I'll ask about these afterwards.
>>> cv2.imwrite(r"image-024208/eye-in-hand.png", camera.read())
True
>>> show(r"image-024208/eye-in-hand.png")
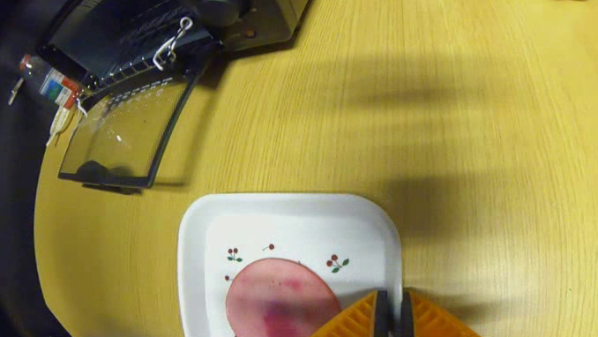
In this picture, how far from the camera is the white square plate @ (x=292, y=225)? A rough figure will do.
around 184 millimetres
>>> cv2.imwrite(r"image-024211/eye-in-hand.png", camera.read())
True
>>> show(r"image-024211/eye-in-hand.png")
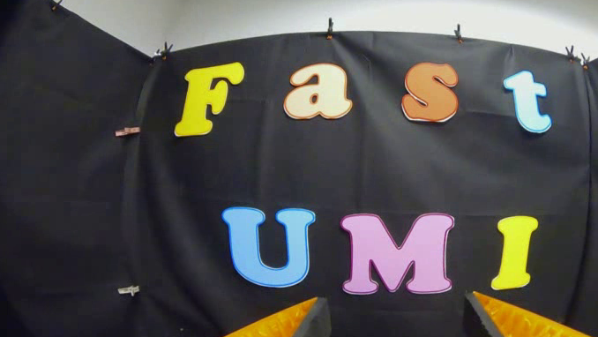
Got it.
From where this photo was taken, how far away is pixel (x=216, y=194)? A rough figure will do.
around 1016 millimetres
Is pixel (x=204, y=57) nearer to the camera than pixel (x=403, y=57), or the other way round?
pixel (x=403, y=57)
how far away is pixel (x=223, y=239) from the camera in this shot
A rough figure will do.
around 990 millimetres
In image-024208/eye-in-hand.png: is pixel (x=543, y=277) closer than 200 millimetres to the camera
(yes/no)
yes
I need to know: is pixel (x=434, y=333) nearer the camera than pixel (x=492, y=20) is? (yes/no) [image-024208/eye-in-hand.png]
yes
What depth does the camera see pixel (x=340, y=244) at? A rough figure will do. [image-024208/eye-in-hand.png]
around 167 millimetres
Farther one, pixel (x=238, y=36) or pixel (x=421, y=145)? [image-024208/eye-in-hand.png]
pixel (x=238, y=36)
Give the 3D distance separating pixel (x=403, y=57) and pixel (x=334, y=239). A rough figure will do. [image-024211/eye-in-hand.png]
around 775 millimetres
